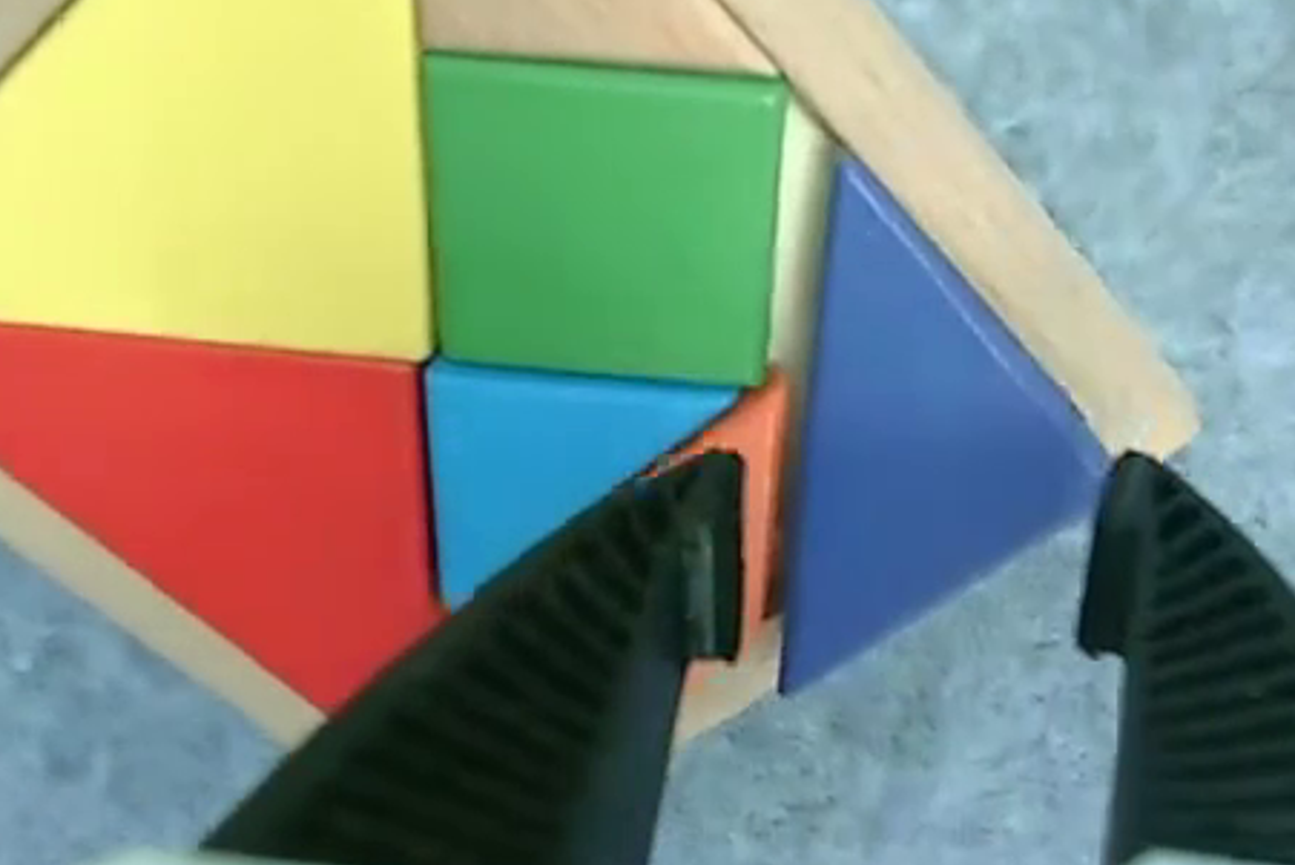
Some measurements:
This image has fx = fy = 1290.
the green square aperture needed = 3.5 cm
